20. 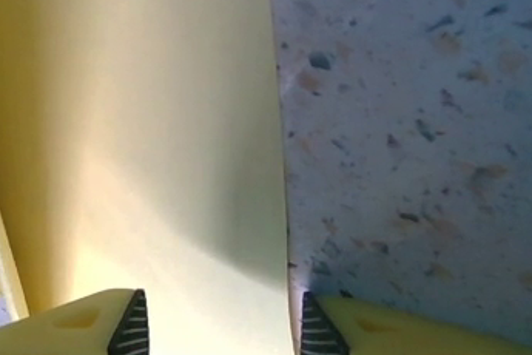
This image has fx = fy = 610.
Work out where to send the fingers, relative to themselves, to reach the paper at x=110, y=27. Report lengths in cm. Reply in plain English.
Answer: Head 1.9 cm left, 3.8 cm up and 2.5 cm forward.
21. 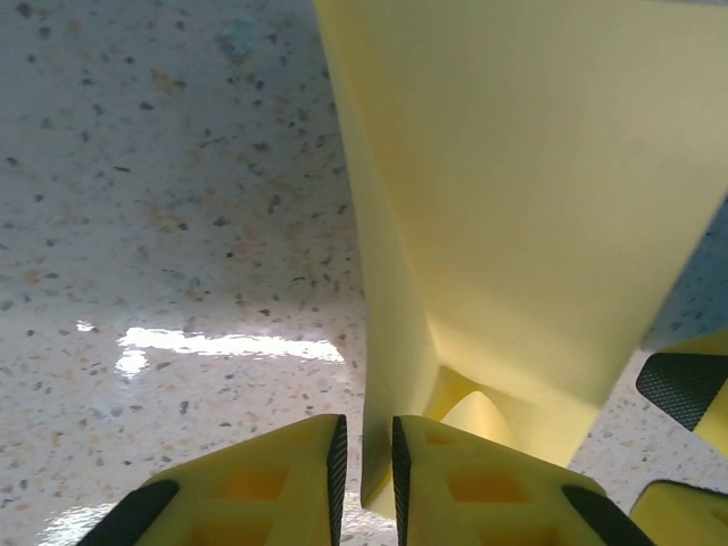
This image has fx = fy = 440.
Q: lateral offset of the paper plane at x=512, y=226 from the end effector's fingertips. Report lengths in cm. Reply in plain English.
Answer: It comes to 4.1 cm right.
